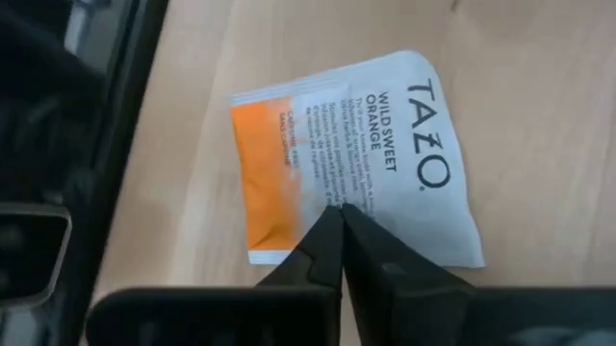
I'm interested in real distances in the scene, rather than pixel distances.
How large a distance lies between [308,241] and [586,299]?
0.172ft

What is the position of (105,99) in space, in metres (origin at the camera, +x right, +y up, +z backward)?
(-0.069, 0.026, -0.107)

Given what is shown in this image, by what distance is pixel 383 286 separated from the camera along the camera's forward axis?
6.2cm

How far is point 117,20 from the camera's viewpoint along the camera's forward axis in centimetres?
10.7

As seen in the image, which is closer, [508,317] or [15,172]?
[508,317]

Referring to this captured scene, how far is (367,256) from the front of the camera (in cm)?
7.2

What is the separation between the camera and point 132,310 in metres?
0.035

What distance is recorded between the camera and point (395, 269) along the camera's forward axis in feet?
0.212

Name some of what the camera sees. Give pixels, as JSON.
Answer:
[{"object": "white-and-orange sachet", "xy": [361, 159]}]

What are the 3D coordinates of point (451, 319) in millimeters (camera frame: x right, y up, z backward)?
(18, -18, -39)

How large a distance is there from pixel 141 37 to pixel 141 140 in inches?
1.37

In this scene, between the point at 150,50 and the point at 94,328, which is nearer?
the point at 94,328

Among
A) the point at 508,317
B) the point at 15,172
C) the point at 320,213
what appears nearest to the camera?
the point at 508,317

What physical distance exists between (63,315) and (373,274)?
11.1 cm

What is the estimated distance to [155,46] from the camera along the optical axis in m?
0.104

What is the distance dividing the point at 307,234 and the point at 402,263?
2.5cm

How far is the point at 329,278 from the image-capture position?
0.061m

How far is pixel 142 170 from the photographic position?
101mm
